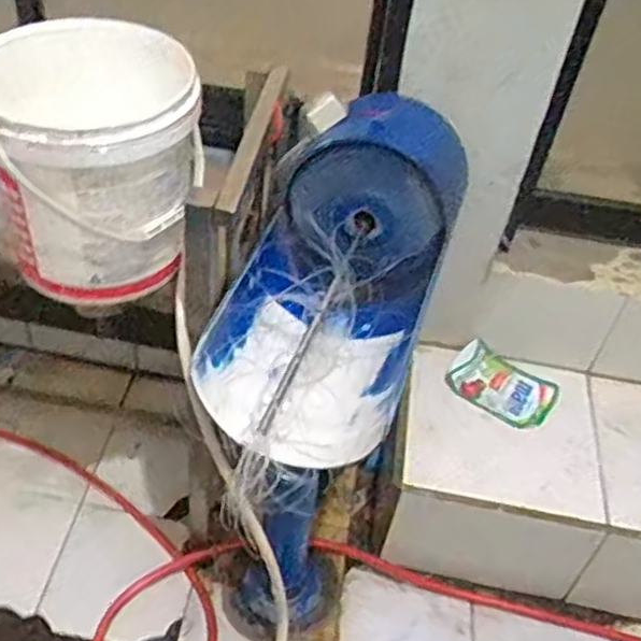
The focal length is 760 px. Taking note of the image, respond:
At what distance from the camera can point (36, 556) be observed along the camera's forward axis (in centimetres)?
160.3

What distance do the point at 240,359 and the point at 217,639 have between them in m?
0.68

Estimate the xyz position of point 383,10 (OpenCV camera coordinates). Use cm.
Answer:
(11.6, -58.0, 144.1)

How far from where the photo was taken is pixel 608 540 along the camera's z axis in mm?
1518

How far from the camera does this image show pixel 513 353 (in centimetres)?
177.0

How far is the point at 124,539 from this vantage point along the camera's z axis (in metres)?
1.64

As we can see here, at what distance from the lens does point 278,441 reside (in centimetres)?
113.3

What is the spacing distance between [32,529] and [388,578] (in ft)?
2.59

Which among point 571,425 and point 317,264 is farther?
point 571,425

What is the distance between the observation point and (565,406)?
163.2cm

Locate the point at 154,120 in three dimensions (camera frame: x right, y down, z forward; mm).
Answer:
(-207, -248, 935)

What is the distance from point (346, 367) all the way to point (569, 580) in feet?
2.41

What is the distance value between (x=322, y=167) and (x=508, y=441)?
0.69m

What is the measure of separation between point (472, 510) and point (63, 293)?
884mm

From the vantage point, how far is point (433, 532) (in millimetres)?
1550

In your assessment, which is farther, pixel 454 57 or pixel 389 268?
pixel 454 57

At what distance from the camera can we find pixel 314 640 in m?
1.43

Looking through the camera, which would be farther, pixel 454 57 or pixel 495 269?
pixel 495 269

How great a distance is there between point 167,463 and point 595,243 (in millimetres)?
1088

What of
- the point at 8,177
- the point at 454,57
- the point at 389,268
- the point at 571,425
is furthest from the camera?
the point at 571,425

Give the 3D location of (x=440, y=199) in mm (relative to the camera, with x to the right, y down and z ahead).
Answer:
(194, -197, 1256)

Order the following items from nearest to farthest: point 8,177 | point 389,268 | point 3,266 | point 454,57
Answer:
point 8,177 < point 3,266 < point 389,268 < point 454,57

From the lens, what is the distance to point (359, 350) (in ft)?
4.17
